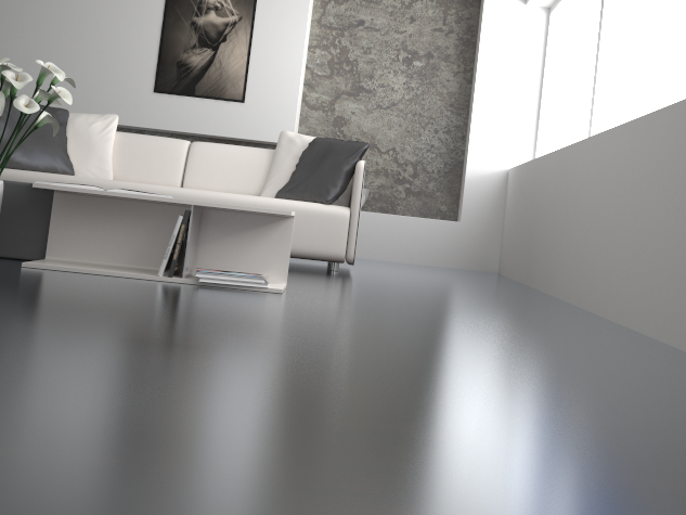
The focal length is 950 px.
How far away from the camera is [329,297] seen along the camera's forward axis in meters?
3.75

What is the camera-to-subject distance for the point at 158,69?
311 inches

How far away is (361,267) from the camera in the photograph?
644 cm

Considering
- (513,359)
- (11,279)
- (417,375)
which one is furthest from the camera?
(11,279)

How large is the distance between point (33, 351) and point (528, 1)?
6.58 m

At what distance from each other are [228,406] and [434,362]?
81 cm

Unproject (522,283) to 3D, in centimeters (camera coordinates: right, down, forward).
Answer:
(124, 18, 653)

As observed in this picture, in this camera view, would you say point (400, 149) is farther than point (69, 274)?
Yes

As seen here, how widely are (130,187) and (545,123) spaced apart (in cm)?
372

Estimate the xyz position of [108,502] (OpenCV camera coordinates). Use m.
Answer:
(-0.23, 0.24, 1.02)

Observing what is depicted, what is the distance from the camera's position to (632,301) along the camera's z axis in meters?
3.75

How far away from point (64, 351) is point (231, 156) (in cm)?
431

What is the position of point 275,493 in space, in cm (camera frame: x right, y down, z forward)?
(-7, 26, 110)

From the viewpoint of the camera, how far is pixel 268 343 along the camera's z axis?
7.54 ft

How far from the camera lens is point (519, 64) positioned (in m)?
7.81

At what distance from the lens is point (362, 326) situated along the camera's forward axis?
2846mm

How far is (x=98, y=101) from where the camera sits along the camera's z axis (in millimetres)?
7941

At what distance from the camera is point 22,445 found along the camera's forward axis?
1203 millimetres

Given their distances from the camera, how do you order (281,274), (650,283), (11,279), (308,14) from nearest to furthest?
(11,279), (650,283), (281,274), (308,14)

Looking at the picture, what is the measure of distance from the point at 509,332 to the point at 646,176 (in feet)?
3.42

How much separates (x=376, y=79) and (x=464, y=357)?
6006 mm

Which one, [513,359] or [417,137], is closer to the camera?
[513,359]

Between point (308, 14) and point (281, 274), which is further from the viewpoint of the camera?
point (308, 14)
